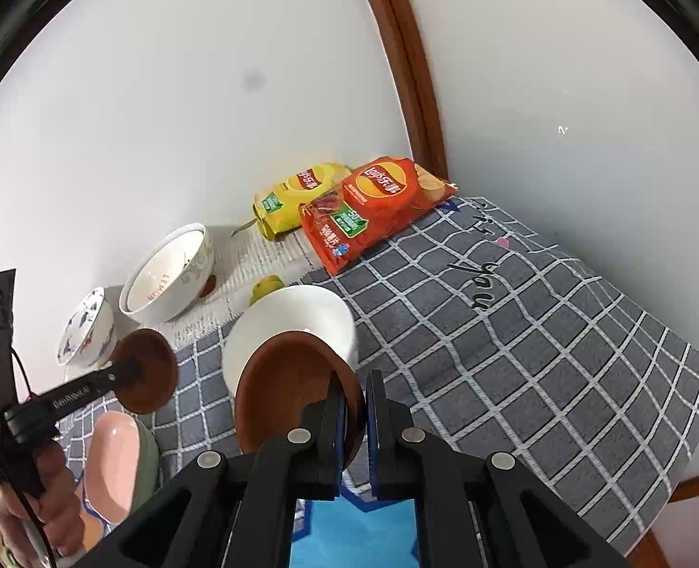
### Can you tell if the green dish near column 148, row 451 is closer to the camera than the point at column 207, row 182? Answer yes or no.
Yes.

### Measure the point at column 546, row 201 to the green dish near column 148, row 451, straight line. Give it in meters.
Roughly 0.625 m in a straight line.

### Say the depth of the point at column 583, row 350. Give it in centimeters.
The depth is 19.0 cm.

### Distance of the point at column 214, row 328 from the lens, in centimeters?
About 34.9 cm.

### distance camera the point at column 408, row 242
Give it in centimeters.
35.4 cm or so.

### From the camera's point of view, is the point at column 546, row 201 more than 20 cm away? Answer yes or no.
Yes.

